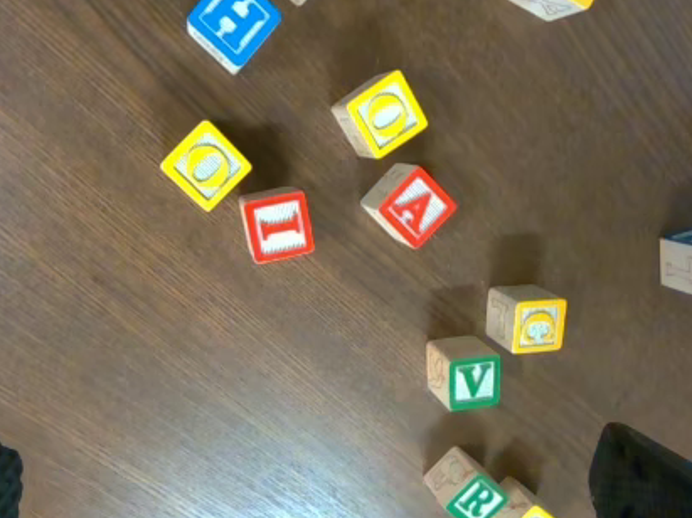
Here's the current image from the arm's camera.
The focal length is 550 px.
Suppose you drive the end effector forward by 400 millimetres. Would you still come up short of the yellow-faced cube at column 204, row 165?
no

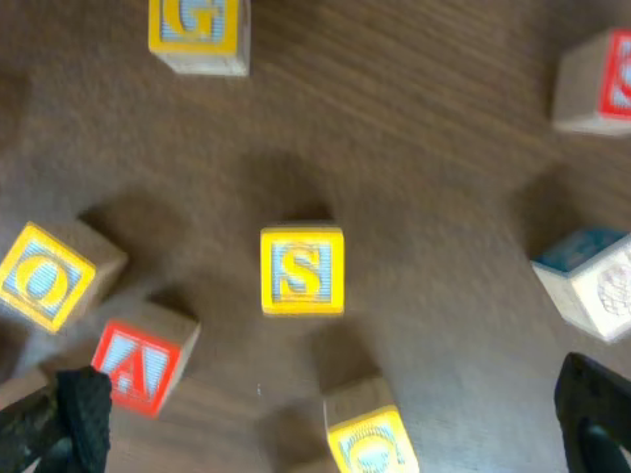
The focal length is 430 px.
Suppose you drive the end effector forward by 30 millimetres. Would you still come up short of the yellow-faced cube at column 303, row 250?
yes

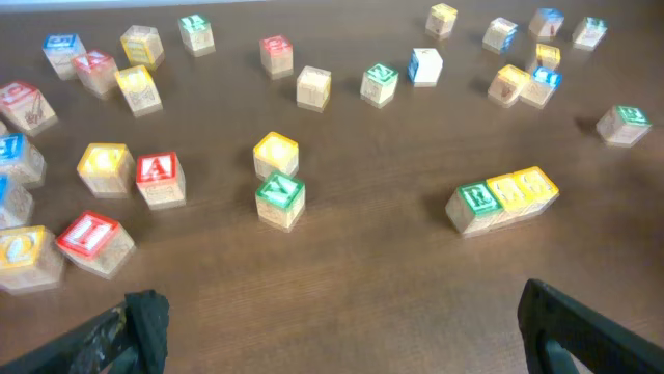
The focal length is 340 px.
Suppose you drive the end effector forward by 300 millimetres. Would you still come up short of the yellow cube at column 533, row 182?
no

